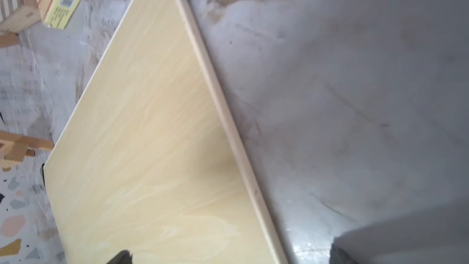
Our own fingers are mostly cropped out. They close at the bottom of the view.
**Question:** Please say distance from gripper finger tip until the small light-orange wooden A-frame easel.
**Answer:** 39.2 centimetres

